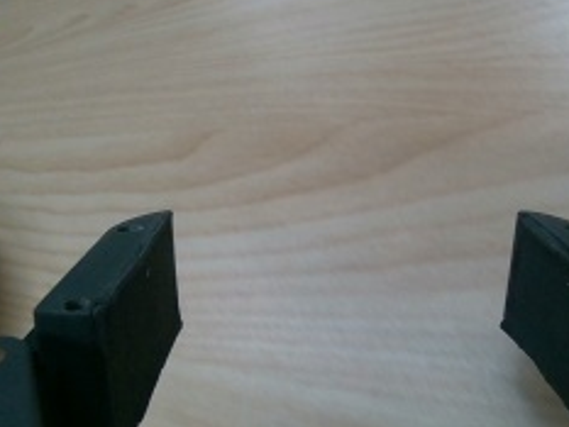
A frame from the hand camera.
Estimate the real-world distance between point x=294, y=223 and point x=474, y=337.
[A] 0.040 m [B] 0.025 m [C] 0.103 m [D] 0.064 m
[D]
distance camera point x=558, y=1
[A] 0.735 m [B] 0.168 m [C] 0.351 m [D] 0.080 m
[B]
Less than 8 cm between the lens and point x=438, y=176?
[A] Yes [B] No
[B]
